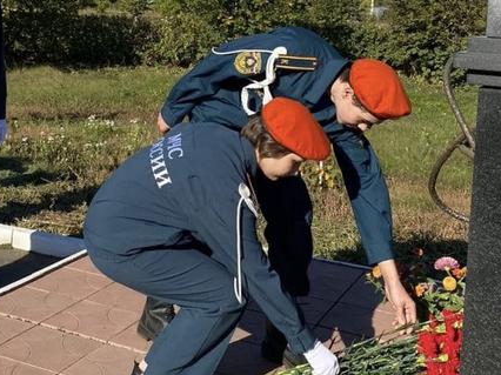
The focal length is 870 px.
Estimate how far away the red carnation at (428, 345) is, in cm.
307.4
